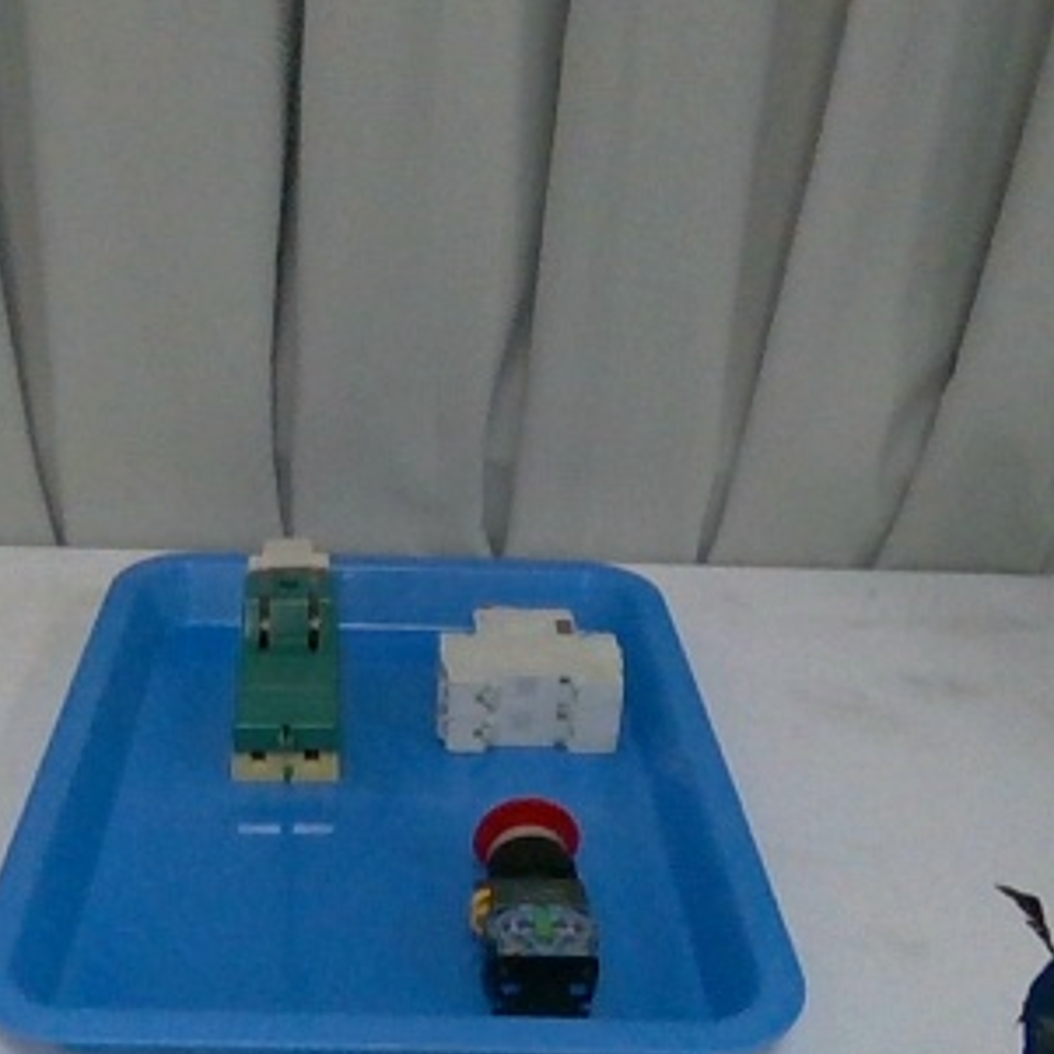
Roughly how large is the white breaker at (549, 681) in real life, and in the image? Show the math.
Physical size ≈ 7.6 cm
Edge pixels: (439, 681), (621, 681)
Size in the image = 621 − 439 = 182 px
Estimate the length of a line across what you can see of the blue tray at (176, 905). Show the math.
Physical size ≈ 25.9 cm
Edge pixels: (28, 802), (739, 813)
Size in the image = √((739 − 28)² + (813 − 802)²) = 711 px
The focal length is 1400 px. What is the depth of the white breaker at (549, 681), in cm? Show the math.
Depth = focal length × physical size / size in the image = 1400 × 7.6 / 182 = 58.5 cm
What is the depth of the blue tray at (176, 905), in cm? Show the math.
Depth = focal length × physical size / size in the image = 1400 × 25.9 / 711 = 51.0 cm
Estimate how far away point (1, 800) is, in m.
0.571
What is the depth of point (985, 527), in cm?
74.0
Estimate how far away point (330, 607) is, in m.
0.625
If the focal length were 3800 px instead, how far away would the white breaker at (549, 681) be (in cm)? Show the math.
Depth = focal length × physical size / size in the image = 3800 × 7.6 / 182 = 158.7 cm
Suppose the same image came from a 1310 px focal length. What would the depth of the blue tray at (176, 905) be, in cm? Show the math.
Depth = focal length × physical size / size in the image = 1310 × 25.9 / 711 = 47.7 cm
